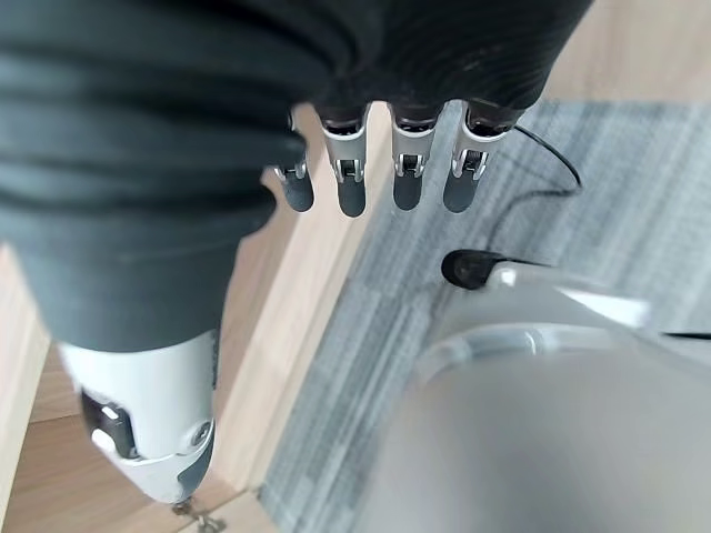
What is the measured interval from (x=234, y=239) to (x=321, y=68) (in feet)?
0.10

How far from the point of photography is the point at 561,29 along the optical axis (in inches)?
2.47

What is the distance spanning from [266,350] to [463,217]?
426 millimetres

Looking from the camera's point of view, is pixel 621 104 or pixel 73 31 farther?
pixel 621 104

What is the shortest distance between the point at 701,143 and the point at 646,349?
541mm

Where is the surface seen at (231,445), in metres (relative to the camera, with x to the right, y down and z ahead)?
(-0.207, 0.313, 0.676)

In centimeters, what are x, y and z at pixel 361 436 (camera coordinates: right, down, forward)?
(4.0, 28.1, 64.0)

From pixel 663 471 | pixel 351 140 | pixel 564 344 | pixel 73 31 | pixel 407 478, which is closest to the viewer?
pixel 73 31

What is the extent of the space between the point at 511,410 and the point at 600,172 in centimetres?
55.3

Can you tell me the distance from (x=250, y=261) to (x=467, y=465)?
0.61m

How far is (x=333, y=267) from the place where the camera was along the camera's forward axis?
63.2 cm

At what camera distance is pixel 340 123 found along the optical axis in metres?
0.11

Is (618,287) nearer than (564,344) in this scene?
No

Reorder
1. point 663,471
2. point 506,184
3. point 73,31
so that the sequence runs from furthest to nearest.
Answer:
point 506,184, point 663,471, point 73,31

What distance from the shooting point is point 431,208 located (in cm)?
62.2

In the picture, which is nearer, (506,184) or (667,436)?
(667,436)

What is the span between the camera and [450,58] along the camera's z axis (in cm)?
6.3

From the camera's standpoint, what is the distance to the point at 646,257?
48.8 centimetres

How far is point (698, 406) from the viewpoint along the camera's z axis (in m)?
0.10

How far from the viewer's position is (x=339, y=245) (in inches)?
24.38

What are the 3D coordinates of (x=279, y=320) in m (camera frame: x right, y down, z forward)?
(-0.111, 0.069, 0.646)

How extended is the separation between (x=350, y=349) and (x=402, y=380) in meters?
0.11

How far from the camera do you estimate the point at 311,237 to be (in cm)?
63.0
